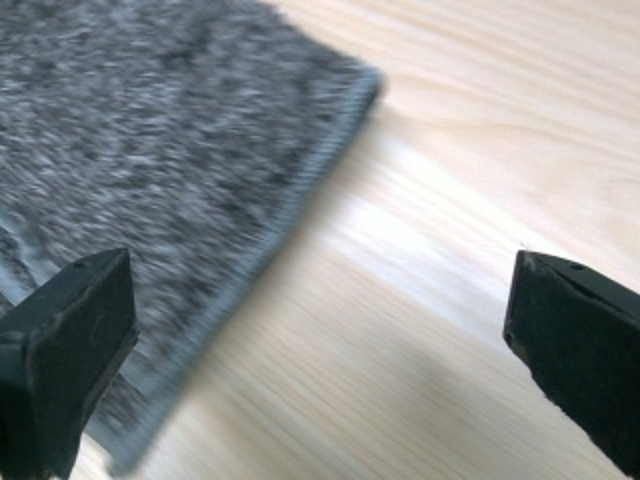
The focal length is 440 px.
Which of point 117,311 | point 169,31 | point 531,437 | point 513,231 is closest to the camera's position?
point 117,311

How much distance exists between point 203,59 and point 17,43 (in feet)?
0.253

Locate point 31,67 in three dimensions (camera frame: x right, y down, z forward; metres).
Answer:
(-0.112, -0.067, 0.159)

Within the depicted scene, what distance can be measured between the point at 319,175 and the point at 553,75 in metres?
0.099

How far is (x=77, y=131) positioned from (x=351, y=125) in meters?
0.098

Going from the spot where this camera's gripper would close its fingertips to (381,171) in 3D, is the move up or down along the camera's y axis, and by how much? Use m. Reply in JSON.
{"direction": "up", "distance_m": 0.030}

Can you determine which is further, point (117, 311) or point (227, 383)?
point (227, 383)

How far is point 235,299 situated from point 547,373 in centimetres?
8.1

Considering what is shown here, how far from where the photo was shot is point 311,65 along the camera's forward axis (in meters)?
0.158

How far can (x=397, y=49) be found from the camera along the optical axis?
176 mm

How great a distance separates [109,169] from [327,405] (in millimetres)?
103

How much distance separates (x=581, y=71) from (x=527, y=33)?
0.026 m

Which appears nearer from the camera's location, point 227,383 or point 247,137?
point 227,383

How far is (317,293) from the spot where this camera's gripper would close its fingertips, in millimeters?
21

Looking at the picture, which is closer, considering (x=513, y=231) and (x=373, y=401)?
(x=373, y=401)

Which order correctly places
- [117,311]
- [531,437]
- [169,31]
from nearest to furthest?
[117,311] → [531,437] → [169,31]

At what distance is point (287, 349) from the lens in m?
0.124

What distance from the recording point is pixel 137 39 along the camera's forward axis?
165 millimetres

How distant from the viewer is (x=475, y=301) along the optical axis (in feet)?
0.428

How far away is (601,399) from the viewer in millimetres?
74

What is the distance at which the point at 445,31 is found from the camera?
0.180 metres

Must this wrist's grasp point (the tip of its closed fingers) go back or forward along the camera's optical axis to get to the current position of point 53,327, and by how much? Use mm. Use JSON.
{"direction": "back", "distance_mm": 52}

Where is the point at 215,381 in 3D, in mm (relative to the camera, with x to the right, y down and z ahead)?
(-30, 40, 120)

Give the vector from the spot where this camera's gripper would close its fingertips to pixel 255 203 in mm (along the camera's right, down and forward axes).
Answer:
(-20, -18, 26)

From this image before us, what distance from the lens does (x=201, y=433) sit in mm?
114

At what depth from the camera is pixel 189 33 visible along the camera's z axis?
0.166 metres

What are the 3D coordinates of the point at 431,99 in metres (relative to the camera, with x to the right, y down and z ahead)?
(0.041, -0.052, 0.164)
